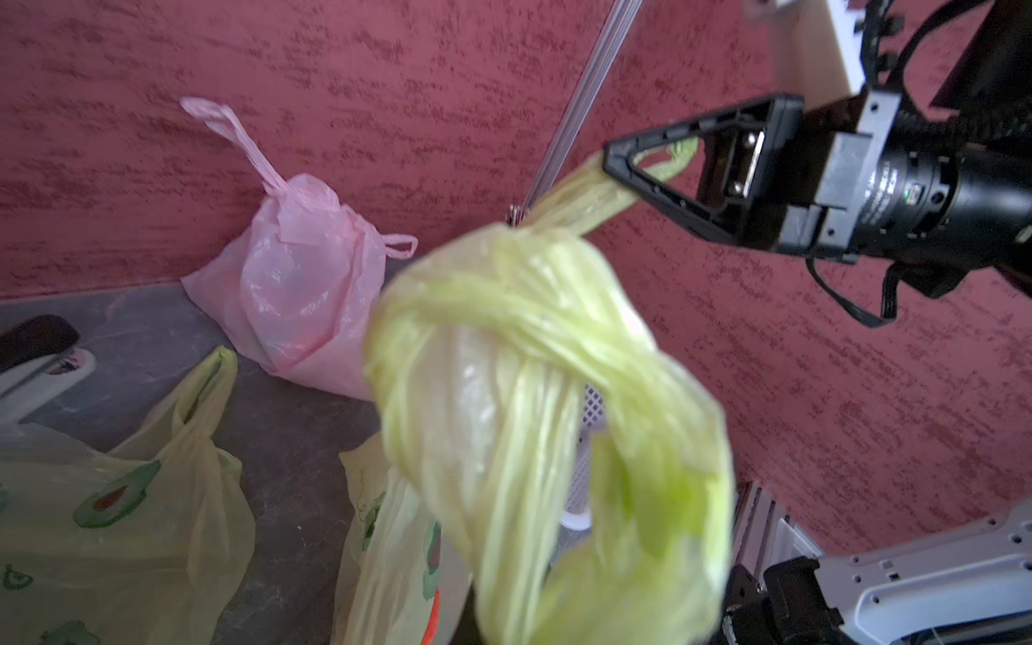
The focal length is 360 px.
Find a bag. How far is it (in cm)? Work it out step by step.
Position in the image: (288, 289)
Edge pixels: (221, 326), (322, 181)
Apparent size = sqrt((322 - 221)^2 + (326 - 181)^2) = 177 px
Physical size ≈ 19.9 cm
Distance from the camera = focal length * physical size / apparent size = 360 * 19.9 / 177 = 40.5 cm
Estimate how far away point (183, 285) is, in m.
0.475
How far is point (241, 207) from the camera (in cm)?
48.4
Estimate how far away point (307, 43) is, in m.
0.411
